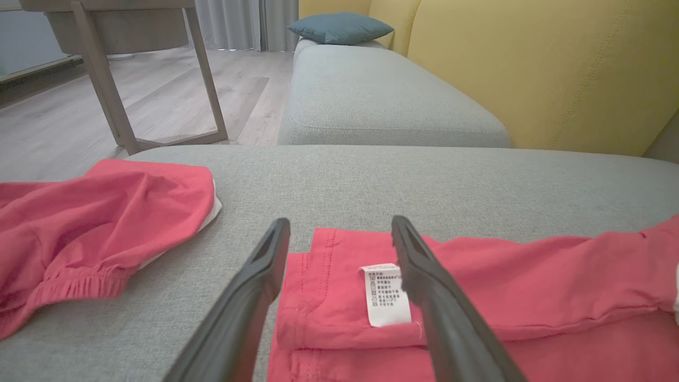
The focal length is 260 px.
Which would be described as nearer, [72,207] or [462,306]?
[462,306]

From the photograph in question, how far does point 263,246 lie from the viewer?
0.290 ft

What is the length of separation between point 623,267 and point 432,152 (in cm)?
25.8

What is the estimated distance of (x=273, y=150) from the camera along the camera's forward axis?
39.7 cm

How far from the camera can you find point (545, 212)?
0.903ft

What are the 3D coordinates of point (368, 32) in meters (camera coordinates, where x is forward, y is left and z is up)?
(1.497, -0.173, 0.999)

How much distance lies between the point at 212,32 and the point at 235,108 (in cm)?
231.4

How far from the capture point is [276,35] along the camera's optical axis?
314.3 cm

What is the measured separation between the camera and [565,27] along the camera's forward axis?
52.2 cm

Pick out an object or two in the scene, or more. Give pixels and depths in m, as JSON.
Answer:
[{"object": "label", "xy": [387, 294], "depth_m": 0.161}]

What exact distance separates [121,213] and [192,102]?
1692 millimetres

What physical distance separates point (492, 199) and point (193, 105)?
5.756 ft

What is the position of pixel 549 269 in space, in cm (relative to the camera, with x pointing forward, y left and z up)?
(18.7, -15.6, -5.0)

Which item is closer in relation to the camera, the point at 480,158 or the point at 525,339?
the point at 525,339

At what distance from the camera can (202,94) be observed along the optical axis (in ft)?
5.682

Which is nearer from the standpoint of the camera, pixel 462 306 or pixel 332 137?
pixel 462 306

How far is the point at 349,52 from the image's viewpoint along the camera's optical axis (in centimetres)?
120.6

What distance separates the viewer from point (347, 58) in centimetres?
105.7
